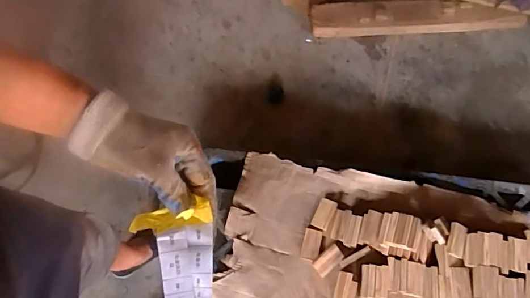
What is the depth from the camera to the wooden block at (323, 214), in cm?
115.4
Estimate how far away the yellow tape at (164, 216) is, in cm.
43.6
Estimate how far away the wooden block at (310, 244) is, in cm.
113.4
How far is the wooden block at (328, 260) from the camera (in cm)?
111.3
